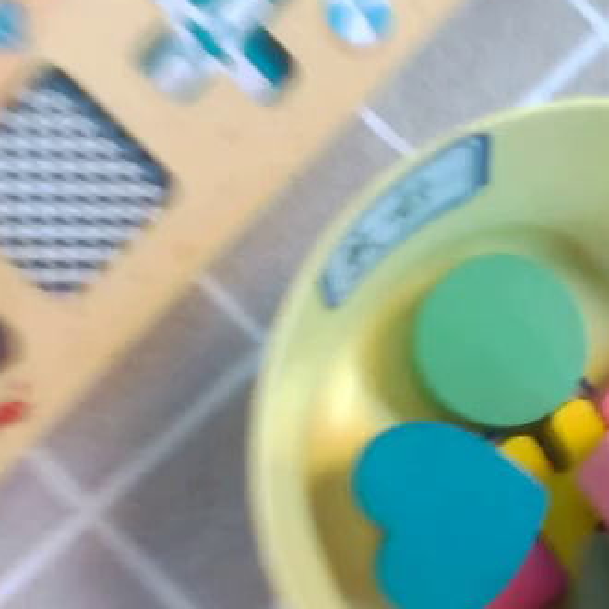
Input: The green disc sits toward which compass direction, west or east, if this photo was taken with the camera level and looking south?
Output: west
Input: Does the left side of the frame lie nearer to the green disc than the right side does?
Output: no
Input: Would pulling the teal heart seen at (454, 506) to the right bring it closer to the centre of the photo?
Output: no
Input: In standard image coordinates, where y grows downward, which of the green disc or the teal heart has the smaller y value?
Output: the green disc
